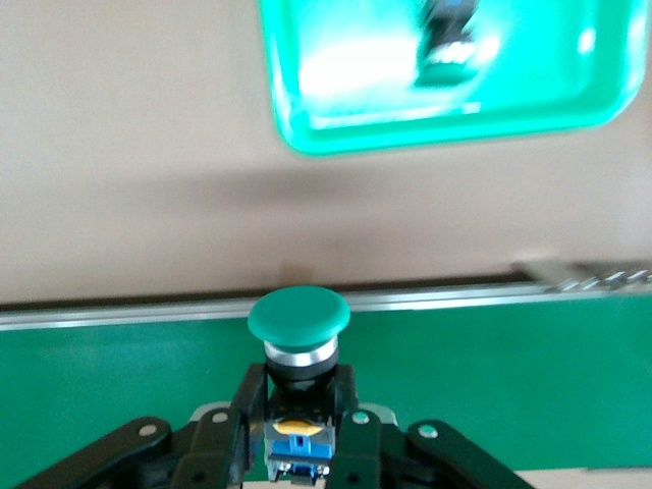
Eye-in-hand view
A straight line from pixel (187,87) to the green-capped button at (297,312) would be 23cm long.
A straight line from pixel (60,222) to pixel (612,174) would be 45cm long.
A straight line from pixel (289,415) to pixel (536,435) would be 25cm long.
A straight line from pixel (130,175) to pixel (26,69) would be 10cm long.
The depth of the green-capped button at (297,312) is 15cm.
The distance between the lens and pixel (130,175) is 32cm.
